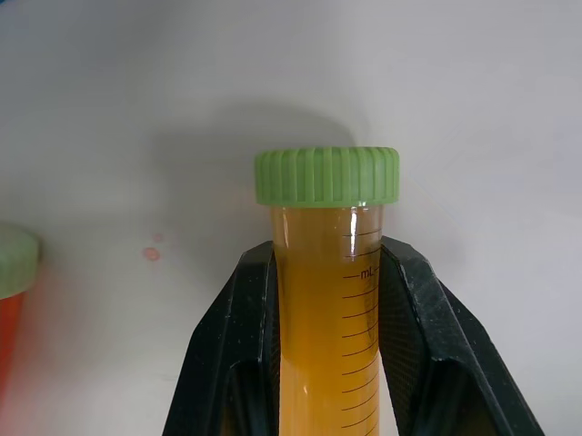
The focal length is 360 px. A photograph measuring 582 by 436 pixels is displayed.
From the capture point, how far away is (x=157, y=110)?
0.098 m

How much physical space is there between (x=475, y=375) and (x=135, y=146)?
97 mm

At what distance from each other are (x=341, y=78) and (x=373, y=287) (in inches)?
2.15

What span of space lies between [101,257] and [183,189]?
0.112ft

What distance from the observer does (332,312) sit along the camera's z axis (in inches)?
3.40

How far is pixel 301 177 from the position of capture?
8.3cm

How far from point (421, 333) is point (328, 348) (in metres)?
0.031

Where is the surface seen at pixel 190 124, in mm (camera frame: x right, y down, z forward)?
(-28, -26, 97)

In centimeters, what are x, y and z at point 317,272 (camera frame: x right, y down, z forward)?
(0.6, 1.2, 8.5)

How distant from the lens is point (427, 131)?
0.095 meters

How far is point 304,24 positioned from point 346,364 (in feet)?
0.292

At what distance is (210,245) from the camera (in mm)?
101

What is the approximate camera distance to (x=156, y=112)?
98 millimetres

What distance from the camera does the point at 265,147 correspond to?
0.309 feet

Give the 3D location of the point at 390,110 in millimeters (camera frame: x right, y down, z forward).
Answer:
(26, -29, 94)

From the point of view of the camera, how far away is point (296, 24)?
0.093 metres

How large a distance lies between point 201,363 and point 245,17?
0.279 feet

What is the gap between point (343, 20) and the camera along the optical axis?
0.093 meters
